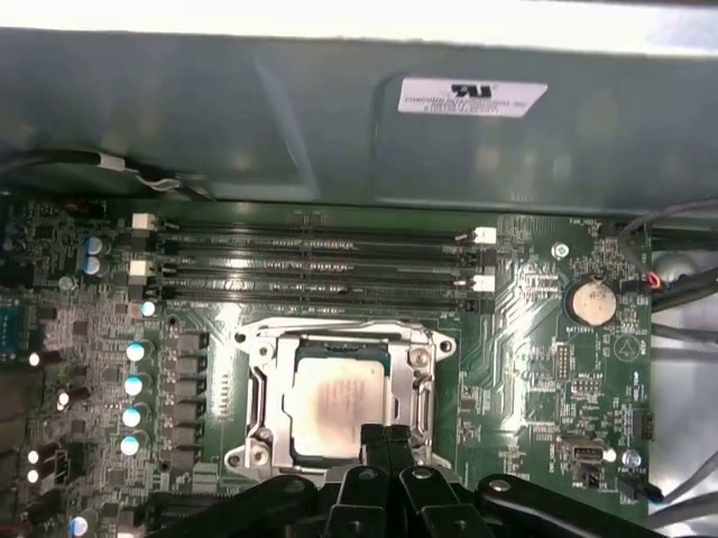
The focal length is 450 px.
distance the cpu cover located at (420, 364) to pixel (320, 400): 5 cm
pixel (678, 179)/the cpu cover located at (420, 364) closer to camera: pixel (678, 179)
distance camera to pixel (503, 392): 20 cm
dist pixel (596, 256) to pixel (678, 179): 6 cm
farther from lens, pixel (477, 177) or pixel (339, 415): pixel (339, 415)
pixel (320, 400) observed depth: 20 cm
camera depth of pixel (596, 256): 21 cm
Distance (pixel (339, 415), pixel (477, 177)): 11 cm
